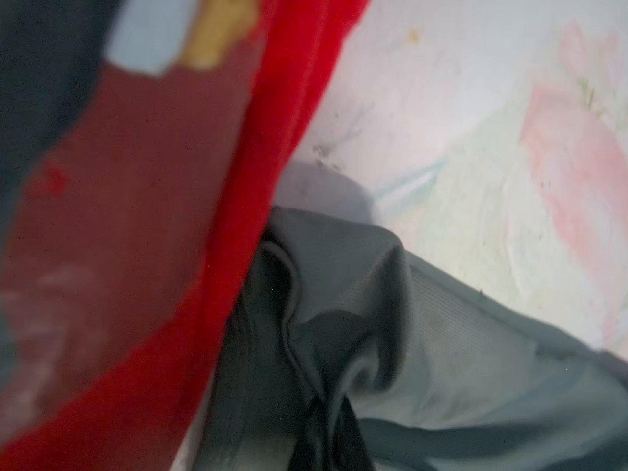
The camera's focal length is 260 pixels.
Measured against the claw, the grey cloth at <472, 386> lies right.
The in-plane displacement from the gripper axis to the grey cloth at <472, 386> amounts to 72 mm to the right and 23 mm down.
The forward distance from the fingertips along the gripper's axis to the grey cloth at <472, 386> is 26 mm.
